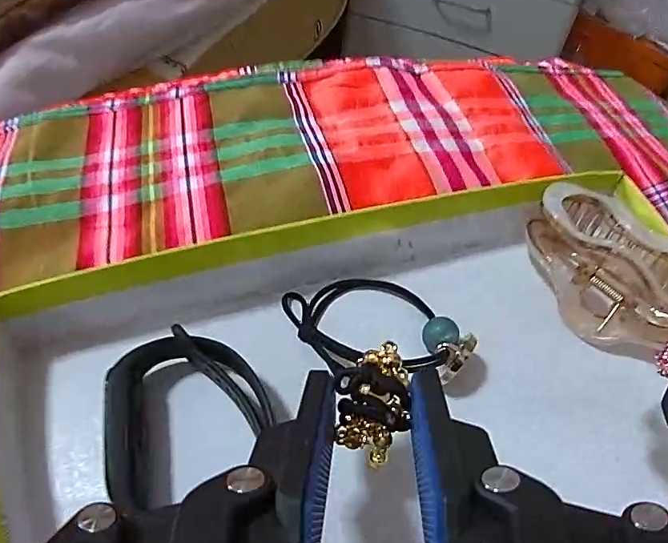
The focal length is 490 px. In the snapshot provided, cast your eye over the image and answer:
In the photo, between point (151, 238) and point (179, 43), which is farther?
point (179, 43)

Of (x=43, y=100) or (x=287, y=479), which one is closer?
(x=287, y=479)

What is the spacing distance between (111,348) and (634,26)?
1184 millimetres

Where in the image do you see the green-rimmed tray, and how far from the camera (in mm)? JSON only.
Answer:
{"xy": [232, 246], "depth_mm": 161}

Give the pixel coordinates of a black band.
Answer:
(136, 412)

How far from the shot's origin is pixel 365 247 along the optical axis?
183mm

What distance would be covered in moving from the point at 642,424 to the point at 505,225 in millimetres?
104

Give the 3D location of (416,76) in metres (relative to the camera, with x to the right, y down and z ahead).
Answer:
(0.048, -0.116, 0.275)

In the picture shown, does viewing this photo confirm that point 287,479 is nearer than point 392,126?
Yes

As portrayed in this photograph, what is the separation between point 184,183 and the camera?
0.685ft

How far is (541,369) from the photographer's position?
0.176m

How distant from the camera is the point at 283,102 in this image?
248 millimetres

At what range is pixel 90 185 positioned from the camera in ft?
0.669

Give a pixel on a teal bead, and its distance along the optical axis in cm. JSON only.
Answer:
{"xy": [440, 333], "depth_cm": 16.8}

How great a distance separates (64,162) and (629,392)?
27.5 cm

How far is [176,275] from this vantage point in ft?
0.522

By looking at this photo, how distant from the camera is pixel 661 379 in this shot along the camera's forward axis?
178mm

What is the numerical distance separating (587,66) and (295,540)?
3.651 feet

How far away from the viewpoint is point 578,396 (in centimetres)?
17.0

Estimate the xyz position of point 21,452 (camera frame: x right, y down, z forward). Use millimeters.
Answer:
(-105, 60, 132)
